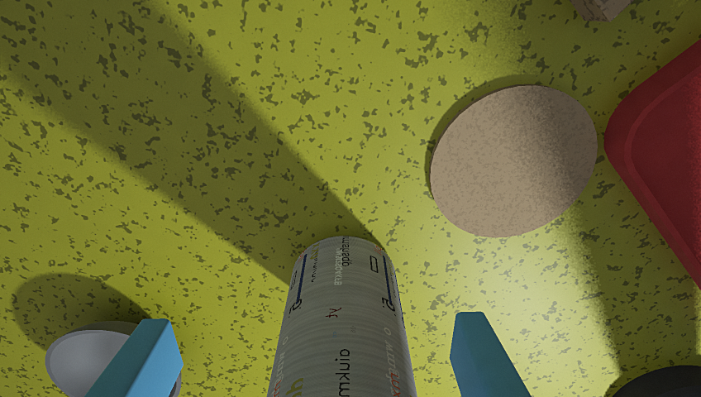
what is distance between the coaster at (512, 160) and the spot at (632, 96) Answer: approximately 0.06 meters
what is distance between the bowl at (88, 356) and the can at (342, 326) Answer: approximately 0.22 meters
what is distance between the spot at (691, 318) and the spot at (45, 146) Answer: approximately 0.43 meters
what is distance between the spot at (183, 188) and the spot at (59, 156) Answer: approximately 0.07 meters
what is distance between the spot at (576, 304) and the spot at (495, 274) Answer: approximately 0.07 meters
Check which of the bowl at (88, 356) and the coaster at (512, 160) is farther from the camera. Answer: the bowl
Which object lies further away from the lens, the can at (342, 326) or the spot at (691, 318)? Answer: the spot at (691, 318)
